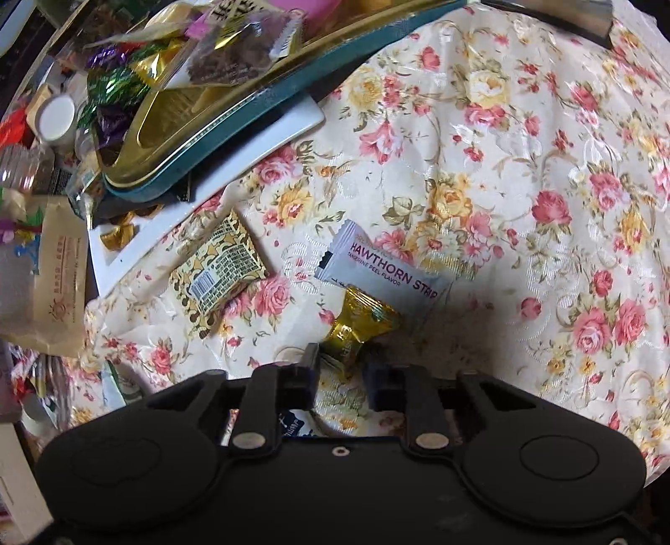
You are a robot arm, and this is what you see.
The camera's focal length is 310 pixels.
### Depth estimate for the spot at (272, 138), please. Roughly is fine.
roughly 174 mm

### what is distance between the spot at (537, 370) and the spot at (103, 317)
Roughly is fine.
roughly 299 mm

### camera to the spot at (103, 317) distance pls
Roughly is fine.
roughly 189 mm

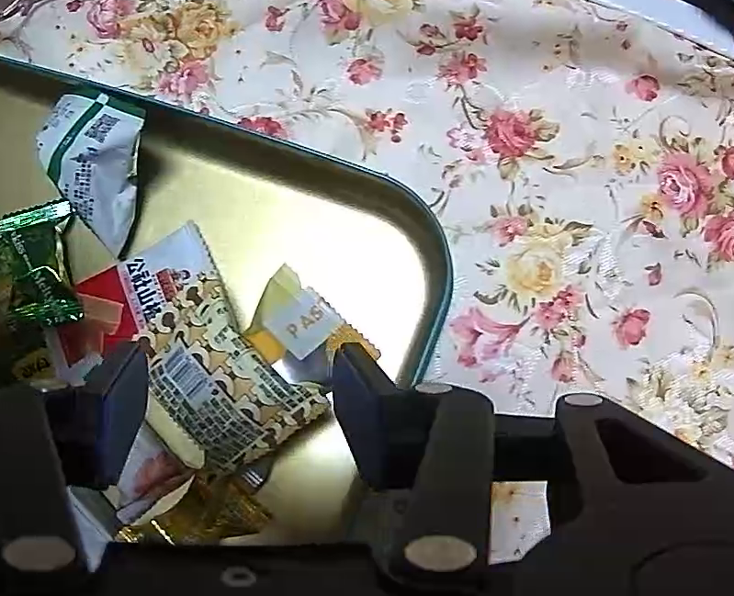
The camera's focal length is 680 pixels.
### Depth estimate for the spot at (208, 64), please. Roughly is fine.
roughly 284 mm

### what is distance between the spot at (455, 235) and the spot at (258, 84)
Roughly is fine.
roughly 107 mm

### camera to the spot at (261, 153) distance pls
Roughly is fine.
roughly 266 mm

